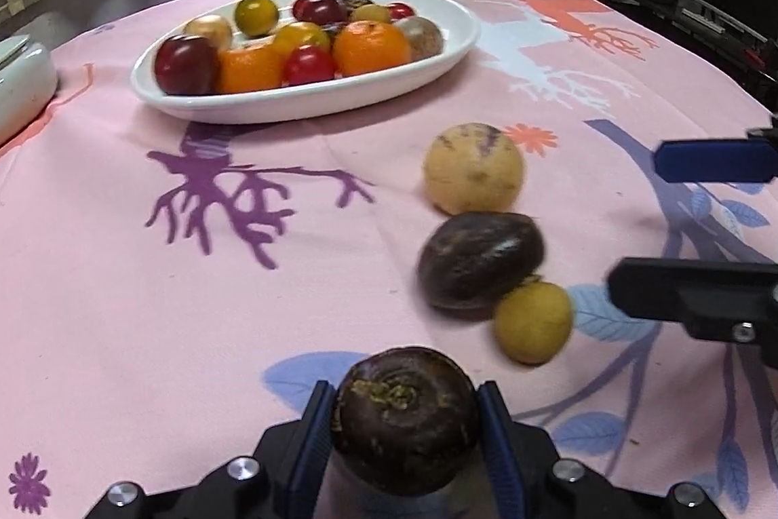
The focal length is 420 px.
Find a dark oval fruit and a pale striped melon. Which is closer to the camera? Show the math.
Dark oval fruit: at (481, 264), depth ≈ 12.7 cm
Pale striped melon: at (473, 166), depth ≈ 15.2 cm
Comparison: 12.7 < 15.2
Closer to the camera: dark oval fruit
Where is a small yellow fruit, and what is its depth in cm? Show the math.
Pixel: (532, 322)
Edges: (506, 294), (561, 349)
Apparent size = sqrt((561 - 506)^2 + (349 - 294)^2) = 78 px
True size ≈ 2.5 cm
Distance = focal length * true size / apparent size = 420 * 2.5 / 78 = 13.5 cm
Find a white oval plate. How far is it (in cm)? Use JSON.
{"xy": [441, 62], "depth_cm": 20.8}
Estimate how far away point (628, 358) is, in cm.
13.9
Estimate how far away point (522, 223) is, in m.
0.132
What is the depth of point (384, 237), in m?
0.166
